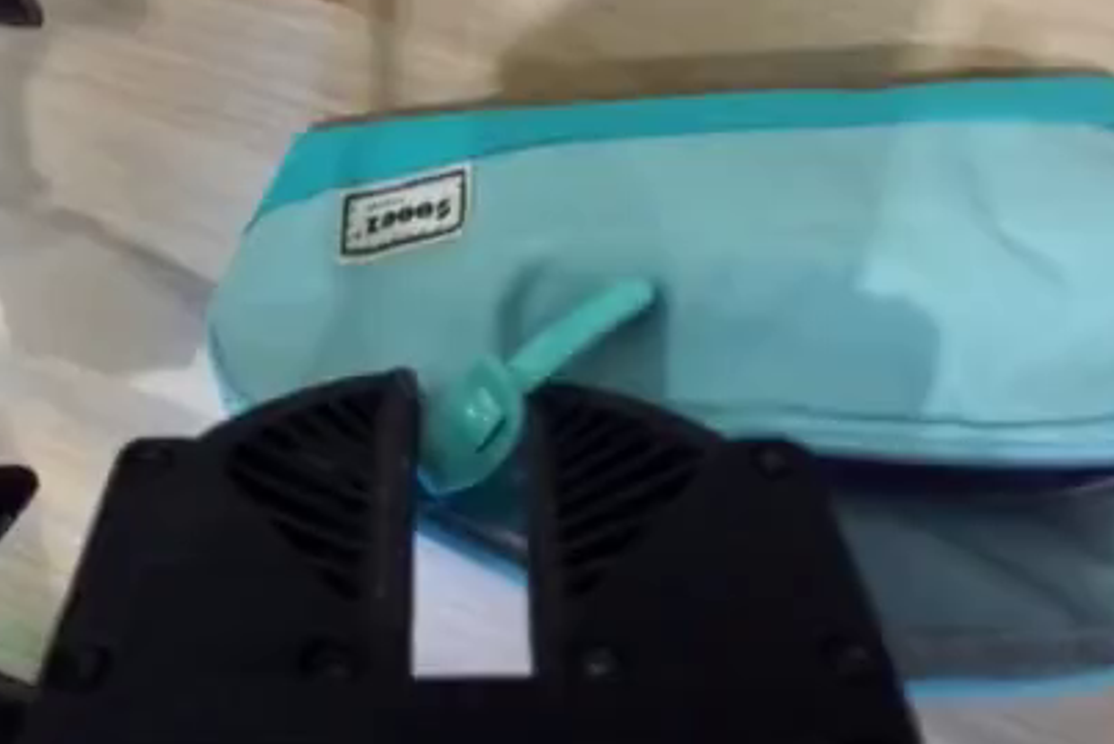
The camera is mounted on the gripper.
I need the length of the small white label. Measure in metres.
0.032 m
What depth would a depth sensor at the camera report for the small white label (metres)?
0.233 m
